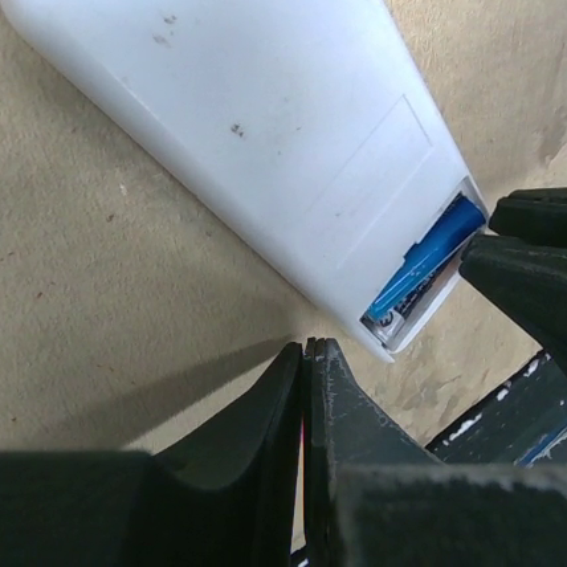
In the left-right direction, the blue battery at (460, 221) is displaced from the claw by 4.0 centimetres right.
In the pointing direction, the distance still to close between the jaws and the blue battery at (460, 221) is 2.9 centimetres.
